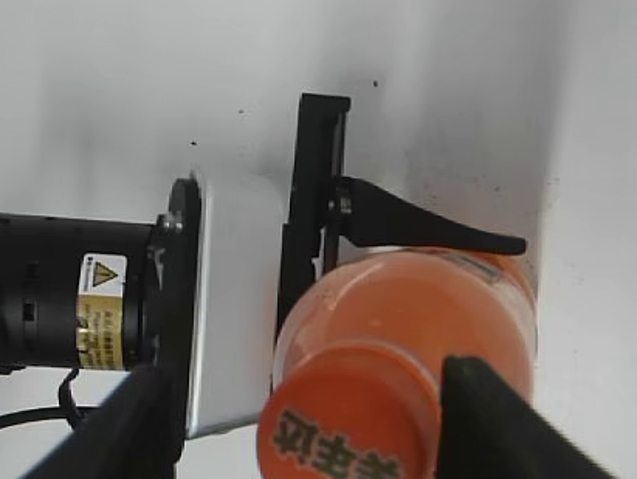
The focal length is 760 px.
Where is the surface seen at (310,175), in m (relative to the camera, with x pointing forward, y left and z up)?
(0.274, 0.003, 0.023)

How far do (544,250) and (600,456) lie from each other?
9.7cm

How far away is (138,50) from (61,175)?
0.080 metres

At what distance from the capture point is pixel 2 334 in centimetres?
25.2

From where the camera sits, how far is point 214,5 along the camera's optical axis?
381 millimetres

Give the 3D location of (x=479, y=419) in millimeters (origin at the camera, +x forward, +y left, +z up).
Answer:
(97, -21, -23)

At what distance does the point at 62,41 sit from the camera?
1.332 feet

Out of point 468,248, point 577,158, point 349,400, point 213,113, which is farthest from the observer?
point 213,113

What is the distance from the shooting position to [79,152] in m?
0.408

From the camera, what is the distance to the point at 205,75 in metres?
0.385

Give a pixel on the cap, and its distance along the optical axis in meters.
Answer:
(347, 439), 0.119 meters

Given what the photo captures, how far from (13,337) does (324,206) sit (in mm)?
114

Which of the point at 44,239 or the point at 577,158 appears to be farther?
the point at 577,158

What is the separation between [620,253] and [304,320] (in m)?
0.214

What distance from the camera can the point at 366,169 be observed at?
0.365 metres

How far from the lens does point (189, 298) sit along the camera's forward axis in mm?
196

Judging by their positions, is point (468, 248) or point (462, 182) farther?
point (462, 182)

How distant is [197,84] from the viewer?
0.387m
